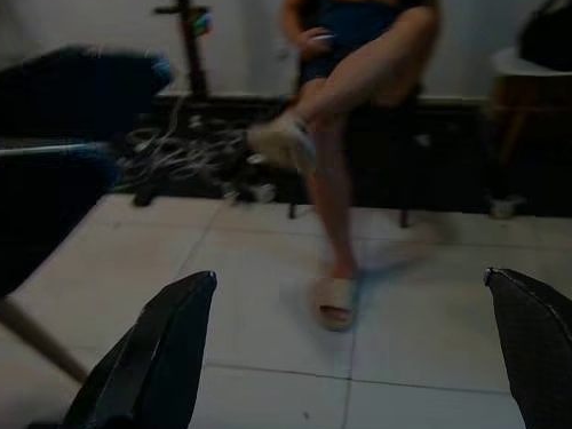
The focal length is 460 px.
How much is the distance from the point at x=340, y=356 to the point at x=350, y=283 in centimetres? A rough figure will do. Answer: The distance is about 22 cm.
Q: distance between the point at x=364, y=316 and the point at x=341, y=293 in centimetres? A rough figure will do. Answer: Somewhere around 8 cm.
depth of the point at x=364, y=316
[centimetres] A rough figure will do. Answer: 118 cm, roughly.
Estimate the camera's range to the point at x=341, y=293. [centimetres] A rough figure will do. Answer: Somewhere near 121 cm.
